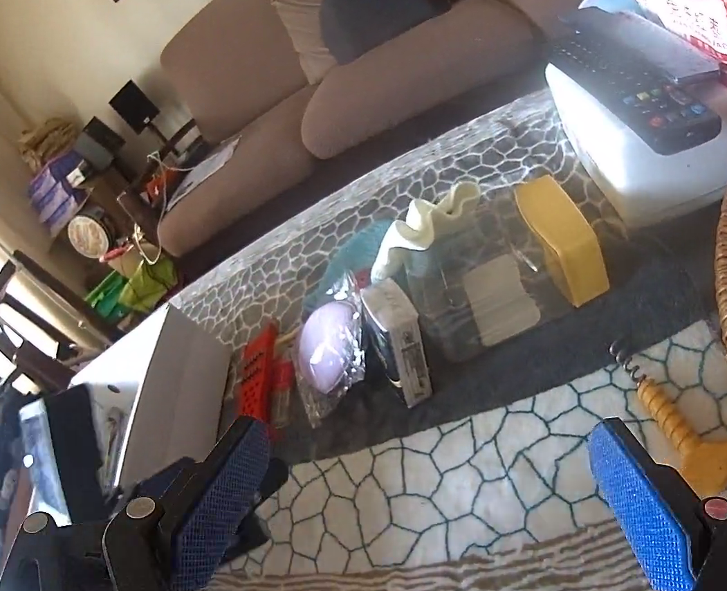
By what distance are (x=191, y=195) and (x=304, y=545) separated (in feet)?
3.802

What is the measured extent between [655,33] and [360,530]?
41.0 cm

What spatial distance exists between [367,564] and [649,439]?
19.0 centimetres

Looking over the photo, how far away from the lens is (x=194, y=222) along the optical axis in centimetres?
118.9

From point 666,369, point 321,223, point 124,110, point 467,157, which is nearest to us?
point 666,369

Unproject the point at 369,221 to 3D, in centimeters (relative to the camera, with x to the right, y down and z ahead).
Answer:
(0.6, -8.6, 49.5)

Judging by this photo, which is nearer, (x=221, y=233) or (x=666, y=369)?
(x=666, y=369)

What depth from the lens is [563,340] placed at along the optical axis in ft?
0.841

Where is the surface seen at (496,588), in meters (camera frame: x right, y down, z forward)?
(0.066, 0.161, 0.184)

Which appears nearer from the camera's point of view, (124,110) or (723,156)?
(723,156)

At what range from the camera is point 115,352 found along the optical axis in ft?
1.586

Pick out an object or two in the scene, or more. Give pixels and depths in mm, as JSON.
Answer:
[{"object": "yellow lid", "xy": [562, 239], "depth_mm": 233}, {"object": "spring", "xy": [680, 426], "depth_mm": 168}, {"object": "white appliance", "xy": [638, 156], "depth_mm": 216}]

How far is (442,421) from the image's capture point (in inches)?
10.87

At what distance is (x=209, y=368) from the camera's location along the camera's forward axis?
0.442 metres

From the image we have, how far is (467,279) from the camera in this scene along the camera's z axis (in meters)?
0.280

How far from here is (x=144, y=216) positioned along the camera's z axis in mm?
1259

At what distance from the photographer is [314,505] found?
0.959 ft

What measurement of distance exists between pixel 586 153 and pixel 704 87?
0.116 m
